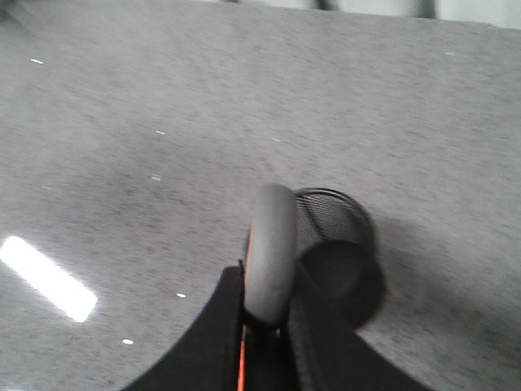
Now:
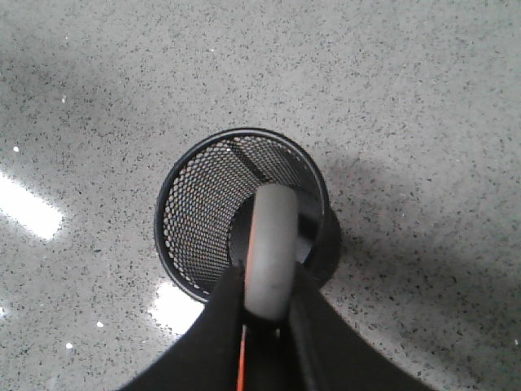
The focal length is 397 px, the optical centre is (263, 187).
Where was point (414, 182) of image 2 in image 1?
[442, 237]
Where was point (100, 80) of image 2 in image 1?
[185, 163]
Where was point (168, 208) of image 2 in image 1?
hidden
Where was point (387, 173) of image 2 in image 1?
[420, 230]
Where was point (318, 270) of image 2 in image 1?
[366, 305]
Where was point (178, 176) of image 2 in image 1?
hidden
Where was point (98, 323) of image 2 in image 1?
hidden
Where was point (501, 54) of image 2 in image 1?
[504, 139]
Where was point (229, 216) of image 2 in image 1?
hidden
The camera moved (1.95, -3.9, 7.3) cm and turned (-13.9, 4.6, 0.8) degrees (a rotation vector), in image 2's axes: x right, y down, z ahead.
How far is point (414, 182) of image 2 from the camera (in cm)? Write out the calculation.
Same point in image 1: (442, 237)
Lens distortion: small
Corrected for the turn = (442, 237) rotated by (13.9, -4.6, -0.8) degrees = (405, 138)
Parallax in y = 138 - 182 = -44 px
Pixels from centre = 138 - 187 = -49 px
Depth = (focal length · move down - pixels from centre · move ahead) / parallax = (397 · (-3.9) - (-49) · 7.3) / (-44) = (-1548.3 - (-357.7)) / (-44) = -1190.6 / (-44) = 27.1 cm
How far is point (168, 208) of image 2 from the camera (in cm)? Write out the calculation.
Same point in image 1: hidden, so can't triangulate
Depth ≈ 20.9 cm
